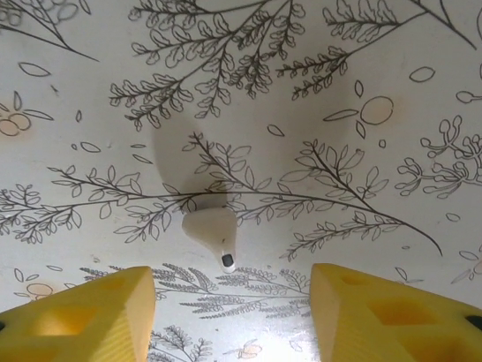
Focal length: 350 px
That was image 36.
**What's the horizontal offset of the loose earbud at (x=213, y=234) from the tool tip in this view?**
Left: 6 mm.

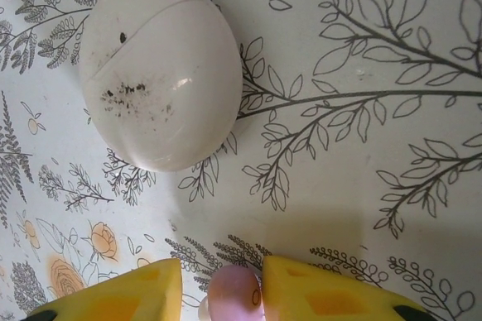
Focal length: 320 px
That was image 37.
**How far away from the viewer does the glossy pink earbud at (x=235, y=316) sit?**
88 mm.

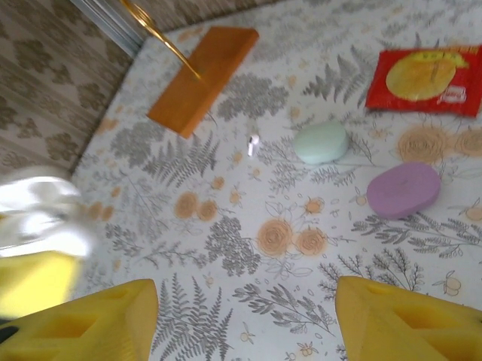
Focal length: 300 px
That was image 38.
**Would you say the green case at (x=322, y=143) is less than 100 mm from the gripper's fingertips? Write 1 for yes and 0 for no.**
0

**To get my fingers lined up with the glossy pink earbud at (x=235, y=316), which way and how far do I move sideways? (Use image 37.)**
Right: 3 mm.

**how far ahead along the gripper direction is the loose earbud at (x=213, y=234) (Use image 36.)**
11 mm.

